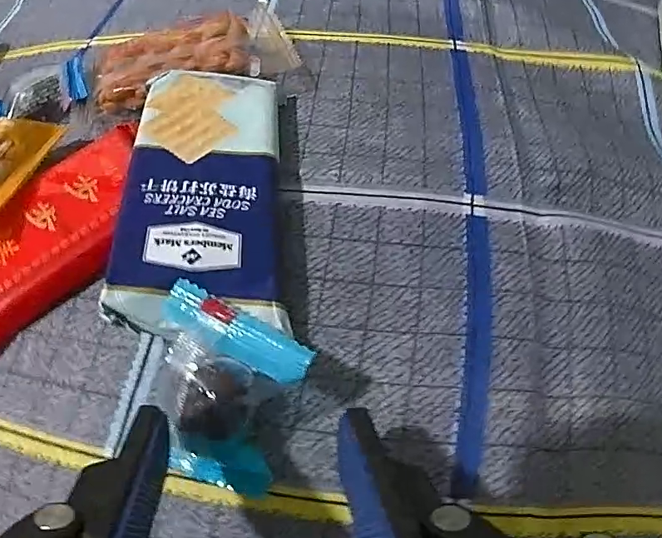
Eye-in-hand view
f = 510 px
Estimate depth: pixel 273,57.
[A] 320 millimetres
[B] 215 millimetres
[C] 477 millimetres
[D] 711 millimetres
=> [B]
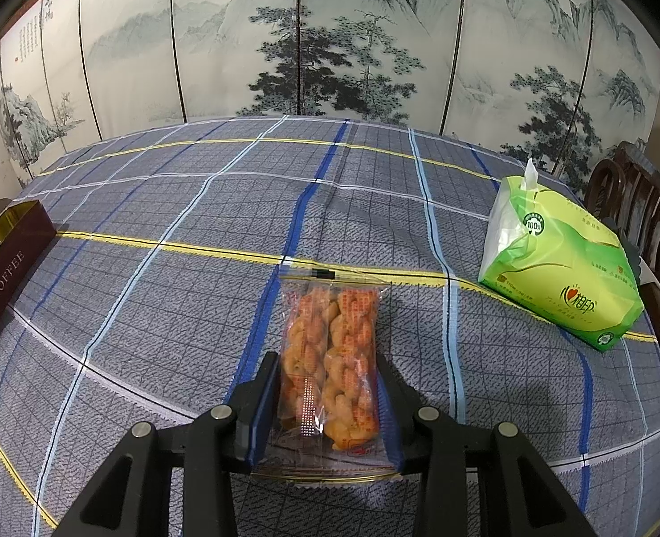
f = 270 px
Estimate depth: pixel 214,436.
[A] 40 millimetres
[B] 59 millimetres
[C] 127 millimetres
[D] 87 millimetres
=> [B]
